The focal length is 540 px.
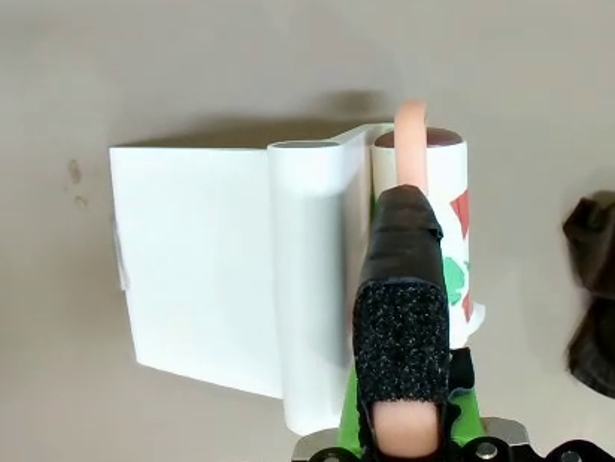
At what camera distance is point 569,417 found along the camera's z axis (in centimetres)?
40.9

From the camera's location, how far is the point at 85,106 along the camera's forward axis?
218 millimetres

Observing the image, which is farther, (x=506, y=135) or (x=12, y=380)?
(x=506, y=135)

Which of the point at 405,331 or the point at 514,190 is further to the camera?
the point at 514,190

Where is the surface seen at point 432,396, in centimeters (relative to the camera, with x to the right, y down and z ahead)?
(2.4, 3.3, 10.1)

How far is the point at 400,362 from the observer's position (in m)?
0.10

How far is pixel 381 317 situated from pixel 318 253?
7.8 cm

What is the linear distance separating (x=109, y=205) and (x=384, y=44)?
156 millimetres

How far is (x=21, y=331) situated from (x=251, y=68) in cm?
16.4

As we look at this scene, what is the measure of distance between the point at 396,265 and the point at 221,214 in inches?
4.29

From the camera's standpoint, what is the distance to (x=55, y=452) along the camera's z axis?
0.25 metres

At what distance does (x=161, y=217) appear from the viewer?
21.9cm

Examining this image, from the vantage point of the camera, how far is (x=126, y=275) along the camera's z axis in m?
0.24

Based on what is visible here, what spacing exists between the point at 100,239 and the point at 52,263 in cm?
2.5

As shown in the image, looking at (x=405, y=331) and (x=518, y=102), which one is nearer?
(x=405, y=331)

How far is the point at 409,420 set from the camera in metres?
0.10

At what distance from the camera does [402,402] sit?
0.10 m

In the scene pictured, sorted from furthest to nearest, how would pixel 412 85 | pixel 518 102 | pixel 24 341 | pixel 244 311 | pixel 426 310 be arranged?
pixel 518 102, pixel 412 85, pixel 24 341, pixel 244 311, pixel 426 310

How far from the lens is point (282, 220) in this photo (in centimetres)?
17.6

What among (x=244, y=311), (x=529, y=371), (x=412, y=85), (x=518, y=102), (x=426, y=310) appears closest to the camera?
(x=426, y=310)

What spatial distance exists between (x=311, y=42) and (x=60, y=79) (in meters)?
0.12

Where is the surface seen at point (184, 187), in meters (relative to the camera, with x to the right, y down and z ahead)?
(-0.049, -0.017, 0.210)

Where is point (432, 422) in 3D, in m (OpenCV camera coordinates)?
(0.024, 0.039, 0.102)
